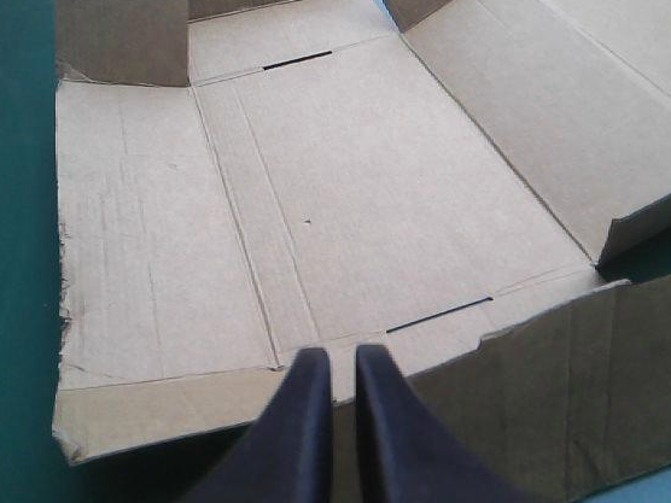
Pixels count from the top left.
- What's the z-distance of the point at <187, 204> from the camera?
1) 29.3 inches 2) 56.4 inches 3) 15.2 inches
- 3
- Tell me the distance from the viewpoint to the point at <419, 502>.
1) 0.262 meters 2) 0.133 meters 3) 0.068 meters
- 3
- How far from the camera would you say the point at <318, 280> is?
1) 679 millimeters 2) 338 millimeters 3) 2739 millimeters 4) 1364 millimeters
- 2
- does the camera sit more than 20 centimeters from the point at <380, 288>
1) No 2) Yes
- 2
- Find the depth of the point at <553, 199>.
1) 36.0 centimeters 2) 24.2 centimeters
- 1
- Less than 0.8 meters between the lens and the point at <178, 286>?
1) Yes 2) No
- 1
